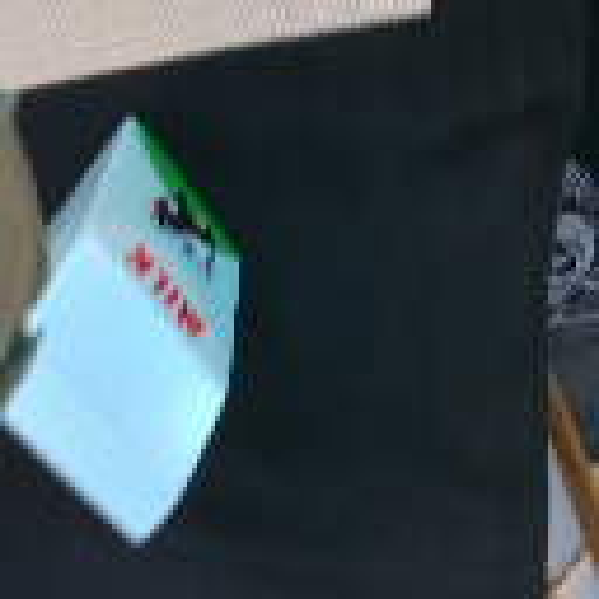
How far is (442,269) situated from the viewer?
0.184 m

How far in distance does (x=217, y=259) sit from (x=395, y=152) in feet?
0.190

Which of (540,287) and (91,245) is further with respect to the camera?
(540,287)

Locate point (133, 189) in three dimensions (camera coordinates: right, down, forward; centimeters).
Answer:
(-4.2, -2.2, 14.4)

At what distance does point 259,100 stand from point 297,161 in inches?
0.68

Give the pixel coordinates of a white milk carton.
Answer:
(128, 315)

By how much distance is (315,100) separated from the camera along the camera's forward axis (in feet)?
0.541

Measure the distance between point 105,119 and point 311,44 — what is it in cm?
6.1

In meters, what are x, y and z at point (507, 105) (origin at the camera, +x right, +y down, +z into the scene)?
(0.060, -0.043, 0.165)

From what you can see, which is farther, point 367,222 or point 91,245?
point 367,222

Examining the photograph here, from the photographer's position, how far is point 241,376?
0.657ft

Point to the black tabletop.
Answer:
(400, 283)

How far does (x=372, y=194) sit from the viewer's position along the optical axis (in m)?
0.175

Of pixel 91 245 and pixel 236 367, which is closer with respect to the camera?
pixel 91 245

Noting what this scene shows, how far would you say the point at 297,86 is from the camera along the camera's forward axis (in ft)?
0.537

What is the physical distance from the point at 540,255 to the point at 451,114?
0.154 ft

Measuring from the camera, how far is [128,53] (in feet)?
0.528

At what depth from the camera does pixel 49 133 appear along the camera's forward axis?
16.8cm

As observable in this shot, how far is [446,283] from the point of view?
0.610 ft
